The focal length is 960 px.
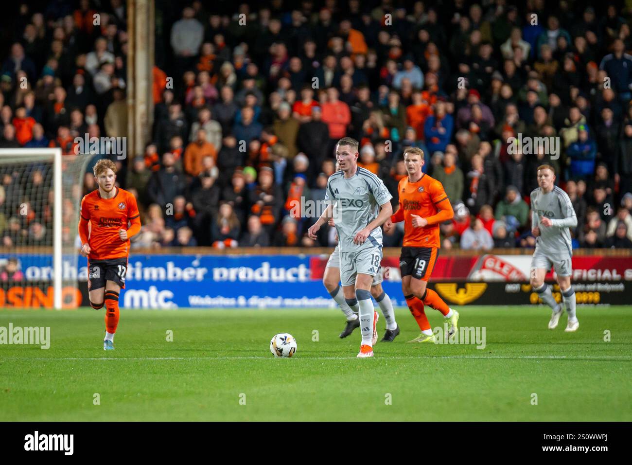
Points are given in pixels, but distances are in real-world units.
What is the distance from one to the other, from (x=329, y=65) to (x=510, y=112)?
3813 mm

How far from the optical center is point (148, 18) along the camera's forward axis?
69.2 ft

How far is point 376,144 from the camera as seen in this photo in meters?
18.7

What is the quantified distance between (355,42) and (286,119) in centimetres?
287

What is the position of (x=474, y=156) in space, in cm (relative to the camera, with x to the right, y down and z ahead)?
(303, -145, 1834)

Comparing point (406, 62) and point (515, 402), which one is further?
point (406, 62)

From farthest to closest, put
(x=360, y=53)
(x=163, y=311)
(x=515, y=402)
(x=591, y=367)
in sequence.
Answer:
(x=360, y=53), (x=163, y=311), (x=591, y=367), (x=515, y=402)

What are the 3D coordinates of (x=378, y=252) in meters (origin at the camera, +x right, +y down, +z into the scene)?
(0.62, 0.20, 9.55)

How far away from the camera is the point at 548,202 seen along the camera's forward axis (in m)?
12.8

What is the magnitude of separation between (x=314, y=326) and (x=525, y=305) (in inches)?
220

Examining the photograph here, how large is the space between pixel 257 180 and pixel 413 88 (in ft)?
12.5

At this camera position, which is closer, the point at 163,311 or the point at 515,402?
the point at 515,402

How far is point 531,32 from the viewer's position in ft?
68.4

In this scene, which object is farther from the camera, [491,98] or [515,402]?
[491,98]

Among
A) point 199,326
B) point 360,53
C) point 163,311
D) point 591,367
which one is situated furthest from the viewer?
point 360,53

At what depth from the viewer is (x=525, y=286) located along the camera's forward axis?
17906mm

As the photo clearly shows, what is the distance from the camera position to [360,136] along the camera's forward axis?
19047 mm

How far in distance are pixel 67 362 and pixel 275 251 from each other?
8.92 metres

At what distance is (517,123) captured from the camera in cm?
1903

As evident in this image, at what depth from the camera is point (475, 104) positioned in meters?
19.3

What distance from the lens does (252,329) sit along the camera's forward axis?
1359 centimetres

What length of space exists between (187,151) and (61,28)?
4630 mm

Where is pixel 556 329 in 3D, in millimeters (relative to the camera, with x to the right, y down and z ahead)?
(3298, 1328, 13102)
